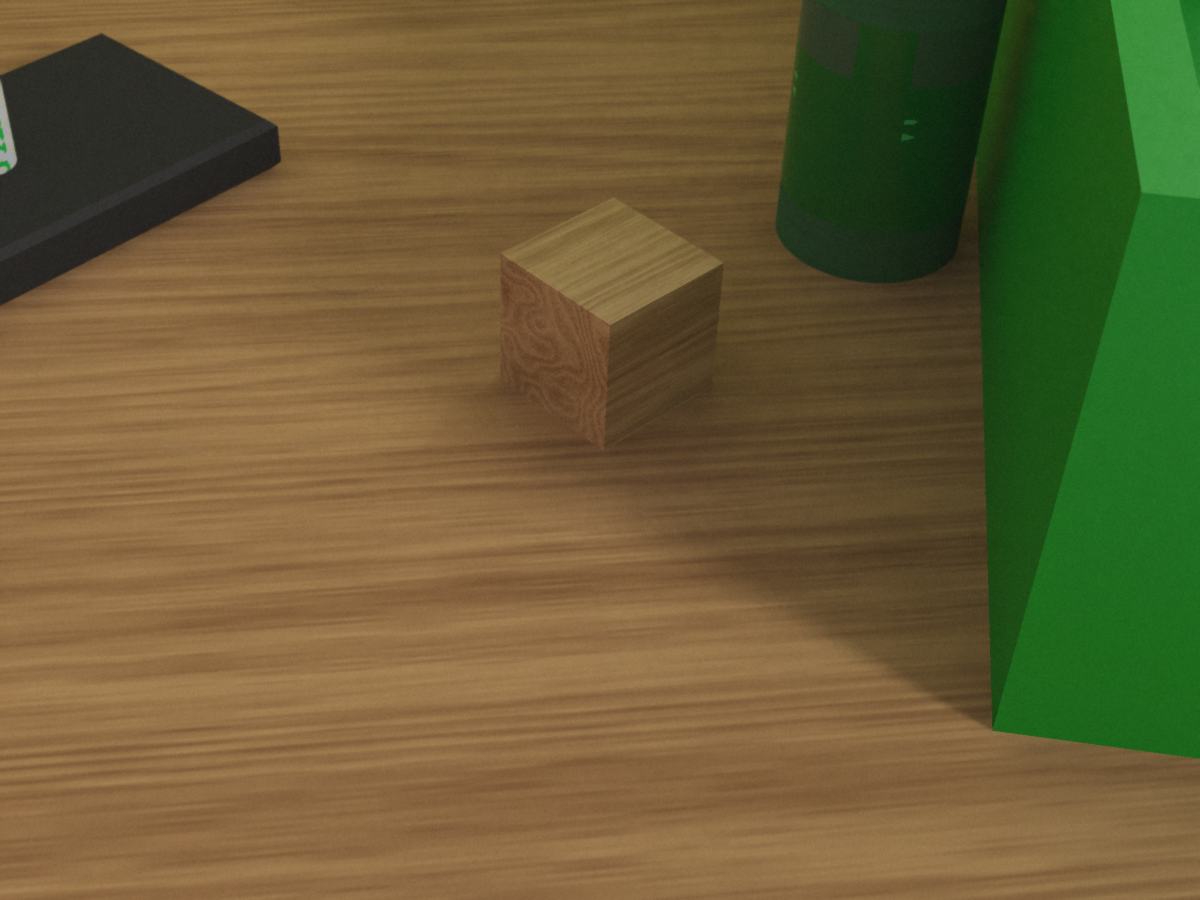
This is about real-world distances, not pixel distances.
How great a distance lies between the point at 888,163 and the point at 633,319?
8.9 centimetres

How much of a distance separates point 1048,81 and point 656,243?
91 mm

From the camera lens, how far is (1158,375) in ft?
0.91

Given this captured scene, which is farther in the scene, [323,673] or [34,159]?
[34,159]

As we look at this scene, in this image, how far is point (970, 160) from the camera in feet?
1.42

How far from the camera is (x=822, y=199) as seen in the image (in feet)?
1.43

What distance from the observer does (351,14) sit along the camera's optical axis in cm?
54.5

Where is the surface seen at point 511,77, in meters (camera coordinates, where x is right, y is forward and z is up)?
(-0.026, 0.519, 0.110)

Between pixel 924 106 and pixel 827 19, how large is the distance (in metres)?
0.03

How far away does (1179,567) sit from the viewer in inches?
11.84

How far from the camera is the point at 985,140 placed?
474 mm

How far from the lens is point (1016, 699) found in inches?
12.89

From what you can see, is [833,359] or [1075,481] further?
[833,359]

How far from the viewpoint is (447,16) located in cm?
54.6

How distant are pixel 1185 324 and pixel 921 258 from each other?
0.18m

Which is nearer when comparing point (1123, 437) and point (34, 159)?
point (1123, 437)

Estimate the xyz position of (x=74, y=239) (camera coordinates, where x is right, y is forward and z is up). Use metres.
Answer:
(-0.129, 0.431, 0.052)

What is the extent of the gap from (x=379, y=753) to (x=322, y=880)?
0.03 meters

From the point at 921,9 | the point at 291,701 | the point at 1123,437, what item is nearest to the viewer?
the point at 1123,437

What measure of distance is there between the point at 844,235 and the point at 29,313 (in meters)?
0.20

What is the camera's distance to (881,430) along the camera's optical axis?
1.314 ft

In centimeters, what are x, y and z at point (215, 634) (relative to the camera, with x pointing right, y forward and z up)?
(-7.6, 34.5, -3.6)

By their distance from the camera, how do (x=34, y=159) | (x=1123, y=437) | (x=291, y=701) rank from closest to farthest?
(x=1123, y=437) < (x=291, y=701) < (x=34, y=159)
